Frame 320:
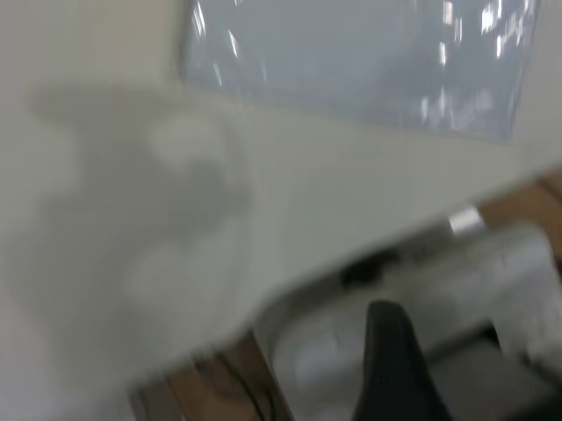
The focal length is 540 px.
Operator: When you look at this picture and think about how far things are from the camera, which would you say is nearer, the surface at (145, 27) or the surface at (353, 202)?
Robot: Between the surface at (145, 27) and the surface at (353, 202), the lens is nearest to the surface at (145, 27).
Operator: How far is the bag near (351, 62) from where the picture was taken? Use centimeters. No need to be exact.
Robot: Relative to the camera, the bag near (351, 62) sits at a depth of 47 cm.
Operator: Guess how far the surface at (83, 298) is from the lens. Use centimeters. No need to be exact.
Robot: Relative to the camera, the surface at (83, 298) sits at a depth of 45 cm.
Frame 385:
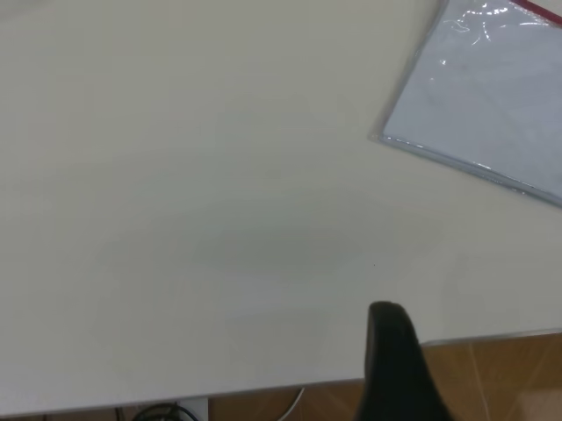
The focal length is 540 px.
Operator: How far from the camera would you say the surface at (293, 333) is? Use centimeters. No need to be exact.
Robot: Relative to the camera, the surface at (293, 333) sits at a depth of 47 cm.
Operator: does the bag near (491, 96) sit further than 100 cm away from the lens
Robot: no
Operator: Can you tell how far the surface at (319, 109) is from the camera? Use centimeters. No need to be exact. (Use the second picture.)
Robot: The distance between the lens and the surface at (319, 109) is 57 cm.
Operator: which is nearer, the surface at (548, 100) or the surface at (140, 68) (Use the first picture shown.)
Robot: Of the surface at (548, 100) and the surface at (140, 68), the lower depth value goes to the surface at (140, 68).
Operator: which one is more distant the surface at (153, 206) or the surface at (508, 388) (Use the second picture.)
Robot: Of the surface at (153, 206) and the surface at (508, 388), the one with the larger depth is the surface at (508, 388).
